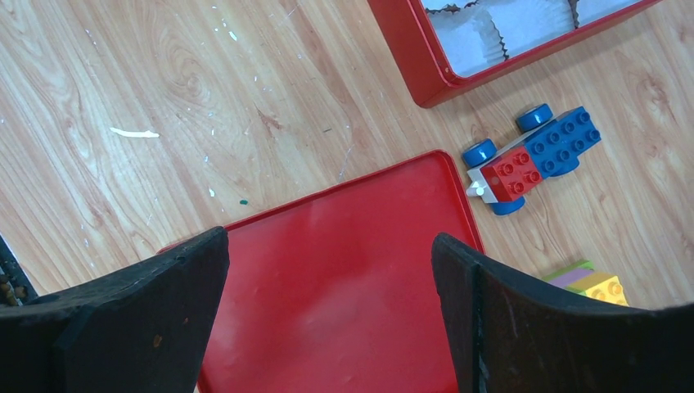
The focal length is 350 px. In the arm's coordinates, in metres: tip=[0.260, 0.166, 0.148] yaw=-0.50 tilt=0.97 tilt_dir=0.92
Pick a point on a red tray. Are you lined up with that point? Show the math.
Red tray: pixel (328, 322)
Going straight down, the gripper lands at: (302, 229)
Error right in the picture ≈ 0.022 m
Error up in the picture ≈ -0.075 m
Picture right, in the arm's axes = (cos(yaw), sin(yaw)) = (cos(-0.50), sin(-0.50)) = (0.878, -0.479)
Picture up, in the arm's axes = (-sin(yaw), cos(yaw)) = (0.479, 0.878)
Move = error right × picture right + error up × picture up = 0.022 × (0.878, -0.479) + (-0.075) × (0.479, 0.878) = (-0.017, -0.076) m
Target = tip + move = (0.260, 0.166) + (-0.017, -0.076) = (0.243, 0.090) m
Length of the move = √((-0.017)² + (-0.076)²) = 0.078 m
Lined up (within 0.02 m)? 0.078 ≥ 0.02, so no
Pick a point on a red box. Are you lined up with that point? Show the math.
Red box: pixel (434, 85)
Going straight down, the gripper lands at: (302, 229)
Error right in the picture ≈ 0.095 m
Error up in the picture ≈ 0.107 m
Picture right, in the arm's axes = (cos(yaw), sin(yaw)) = (cos(-0.50), sin(-0.50)) = (0.878, -0.479)
Picture up, in the arm's axes = (-sin(yaw), cos(yaw)) = (0.479, 0.878)
Move = error right × picture right + error up × picture up = 0.095 × (0.878, -0.479) + 0.107 × (0.479, 0.878) = (0.135, 0.048) m
Target = tip + move = (0.260, 0.166) + (0.135, 0.048) = (0.395, 0.214) m
Length of the move = √(0.135² + 0.048²) = 0.143 m
Lined up (within 0.02 m)? 0.143 ≥ 0.02, so no
